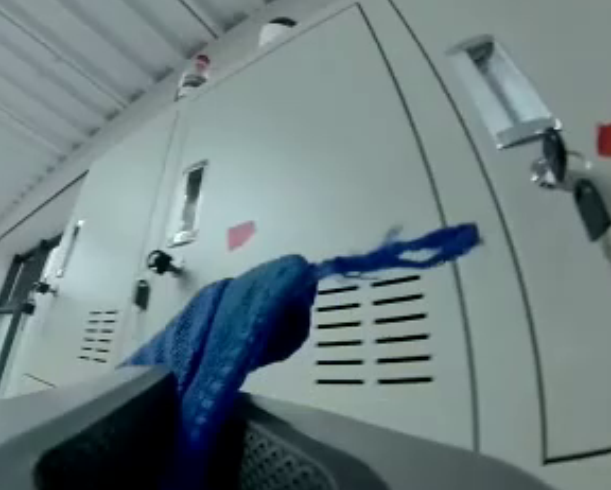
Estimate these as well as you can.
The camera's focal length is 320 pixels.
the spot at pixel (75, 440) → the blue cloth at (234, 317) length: 5.6 centimetres
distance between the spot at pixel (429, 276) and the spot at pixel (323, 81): 21.4 centimetres
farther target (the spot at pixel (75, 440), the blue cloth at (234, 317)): The blue cloth at (234, 317)
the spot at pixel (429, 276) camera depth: 18.8 centimetres
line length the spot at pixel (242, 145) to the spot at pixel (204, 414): 28.4 centimetres
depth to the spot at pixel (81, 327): 32.5 centimetres
